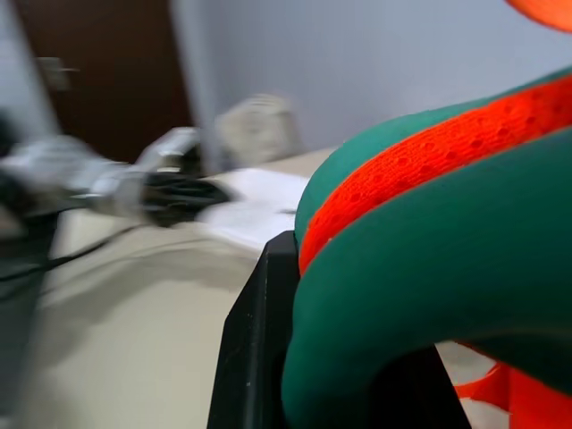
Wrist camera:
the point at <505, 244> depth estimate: 4.1 cm.
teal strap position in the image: <429, 295>
